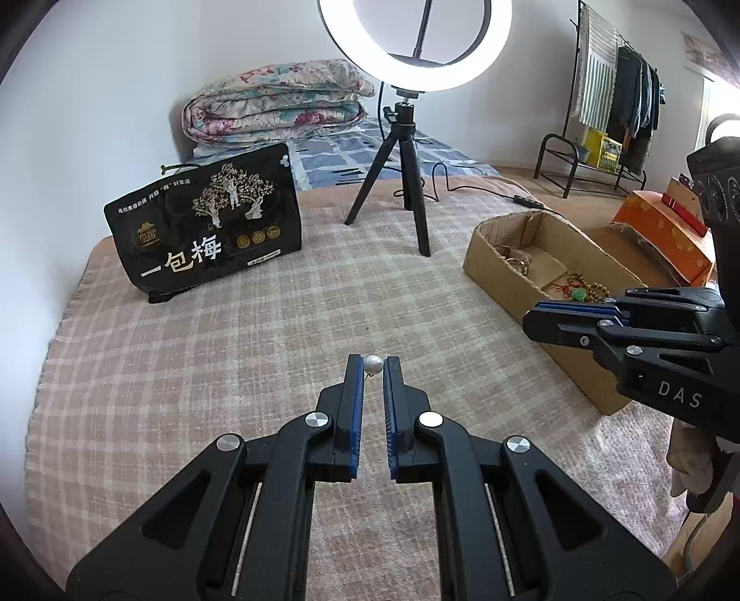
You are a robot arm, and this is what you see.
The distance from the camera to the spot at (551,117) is 1.59 m.
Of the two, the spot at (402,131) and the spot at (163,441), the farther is the spot at (402,131).
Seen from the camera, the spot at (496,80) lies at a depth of 1.36 m.
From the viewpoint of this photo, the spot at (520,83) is 1.38 m away.
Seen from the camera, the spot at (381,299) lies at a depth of 0.31 m.
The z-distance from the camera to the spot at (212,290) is 0.31 m.
